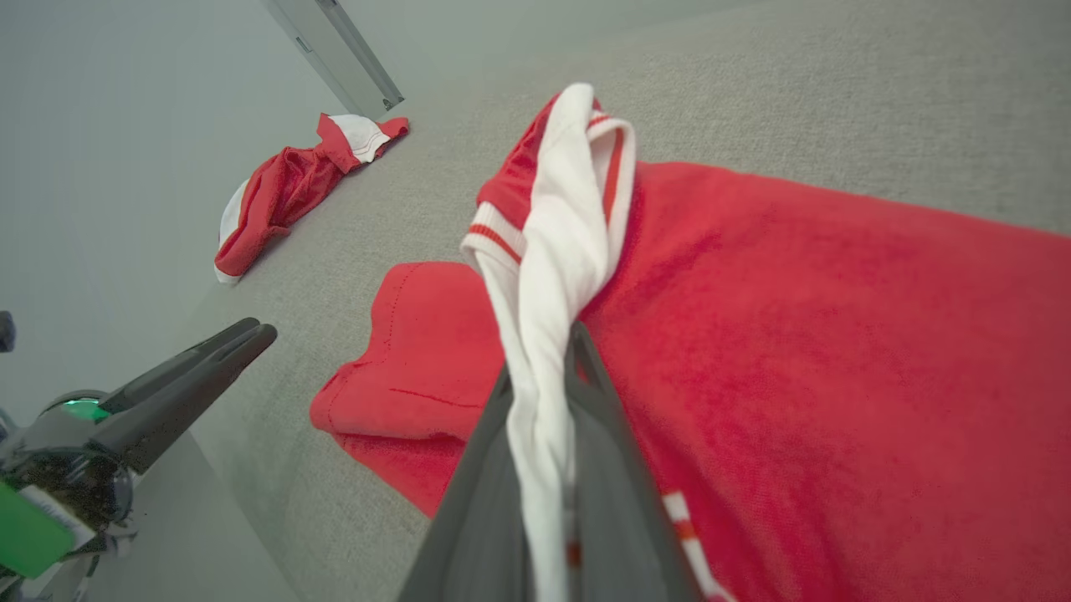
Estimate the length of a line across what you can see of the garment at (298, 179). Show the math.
Real size: about 19.7 cm
Edge pixels: (218, 250), (367, 119)
Size in pixels = sqrt((367 - 218)^2 + (250 - 119)^2) = 198 px
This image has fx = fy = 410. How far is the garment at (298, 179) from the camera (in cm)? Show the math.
Depth = focal length * real size / size in pixels = 410 * 19.7 / 198 = 40.8 cm
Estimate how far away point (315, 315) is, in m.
0.272
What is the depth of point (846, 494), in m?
0.091
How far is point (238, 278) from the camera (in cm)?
39.3
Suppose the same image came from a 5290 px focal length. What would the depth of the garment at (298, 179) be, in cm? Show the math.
Depth = focal length * real size / size in pixels = 5290 * 19.7 / 198 = 526.3 cm
